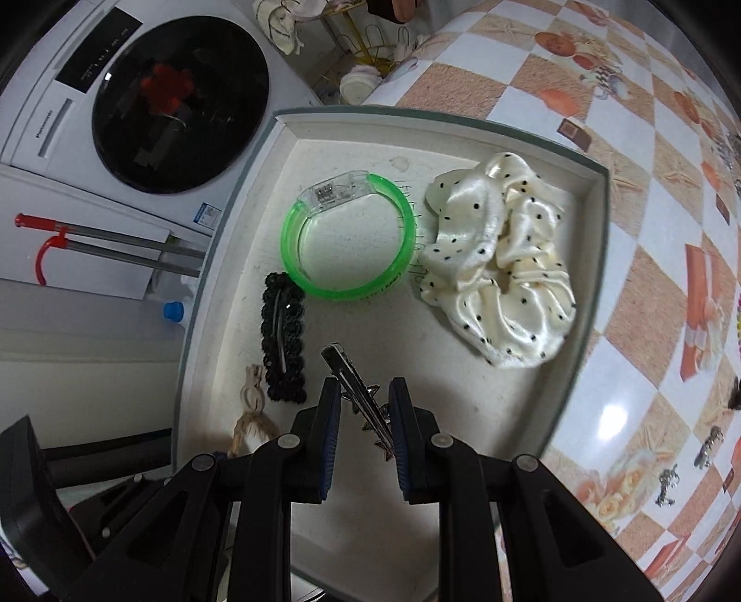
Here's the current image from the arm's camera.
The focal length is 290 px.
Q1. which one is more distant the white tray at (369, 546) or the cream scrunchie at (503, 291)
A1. The white tray

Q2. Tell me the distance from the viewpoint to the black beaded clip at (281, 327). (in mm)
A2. Roughly 165 mm

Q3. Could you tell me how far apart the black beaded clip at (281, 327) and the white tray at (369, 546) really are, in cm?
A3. Roughly 16.0 cm

